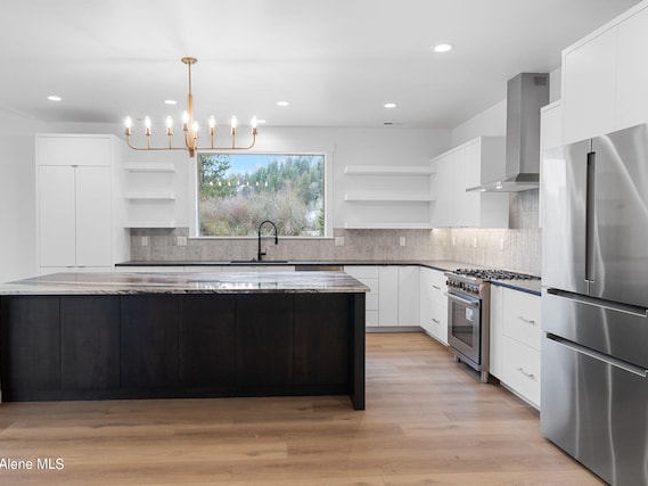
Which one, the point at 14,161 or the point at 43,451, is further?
the point at 14,161

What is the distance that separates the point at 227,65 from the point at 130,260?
323cm

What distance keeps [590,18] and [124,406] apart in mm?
4111

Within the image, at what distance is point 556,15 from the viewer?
3.09m

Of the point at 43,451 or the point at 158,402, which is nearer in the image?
the point at 43,451

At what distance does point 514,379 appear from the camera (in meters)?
3.65

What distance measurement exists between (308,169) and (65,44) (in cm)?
340

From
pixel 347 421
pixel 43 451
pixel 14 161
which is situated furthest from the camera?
pixel 14 161

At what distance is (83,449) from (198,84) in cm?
321

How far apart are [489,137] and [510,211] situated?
782 mm

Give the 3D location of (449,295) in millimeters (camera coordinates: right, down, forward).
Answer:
(1227, 514, 4719)

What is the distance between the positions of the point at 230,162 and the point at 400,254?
259 centimetres

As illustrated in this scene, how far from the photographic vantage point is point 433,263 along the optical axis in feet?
19.2

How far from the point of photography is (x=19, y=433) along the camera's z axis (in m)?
2.92

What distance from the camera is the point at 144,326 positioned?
137 inches

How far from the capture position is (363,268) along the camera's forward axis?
5797 millimetres

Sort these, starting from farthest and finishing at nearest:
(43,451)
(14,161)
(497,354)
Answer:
(14,161)
(497,354)
(43,451)

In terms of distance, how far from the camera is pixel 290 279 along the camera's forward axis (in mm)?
3692

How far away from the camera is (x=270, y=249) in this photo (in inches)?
248

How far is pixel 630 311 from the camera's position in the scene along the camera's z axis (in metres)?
2.27

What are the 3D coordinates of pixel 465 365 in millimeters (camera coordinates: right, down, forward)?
(1325, 1155, 4523)

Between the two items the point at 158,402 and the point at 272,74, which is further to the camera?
the point at 272,74

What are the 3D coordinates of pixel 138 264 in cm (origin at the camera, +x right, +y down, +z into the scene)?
(-220, 26, 561)
